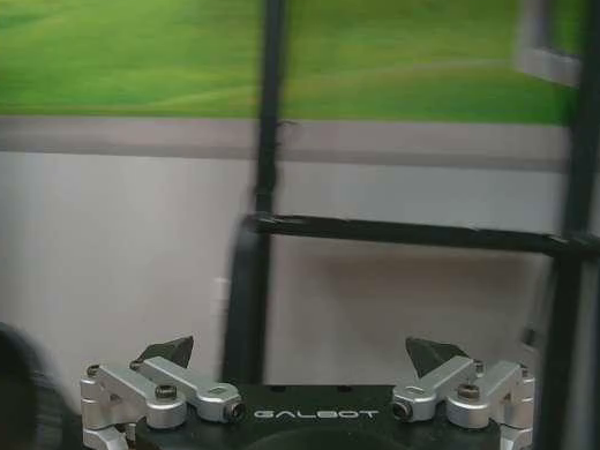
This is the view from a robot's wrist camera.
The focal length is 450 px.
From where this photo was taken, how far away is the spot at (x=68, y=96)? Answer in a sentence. It's roughly 1018 mm from the lens.
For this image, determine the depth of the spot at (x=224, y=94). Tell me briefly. Roughly 953 mm.
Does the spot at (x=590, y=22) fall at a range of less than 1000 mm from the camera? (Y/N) Y
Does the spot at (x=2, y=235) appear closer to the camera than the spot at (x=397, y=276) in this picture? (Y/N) N
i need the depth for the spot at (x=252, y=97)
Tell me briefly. 936 mm from the camera.
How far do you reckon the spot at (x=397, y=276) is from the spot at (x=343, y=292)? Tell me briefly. Best guess: 114 mm.
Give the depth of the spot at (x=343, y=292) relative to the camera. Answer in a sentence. Its depth is about 931 mm.
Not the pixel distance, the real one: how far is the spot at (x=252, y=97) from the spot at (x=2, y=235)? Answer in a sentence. I'd say 707 mm.
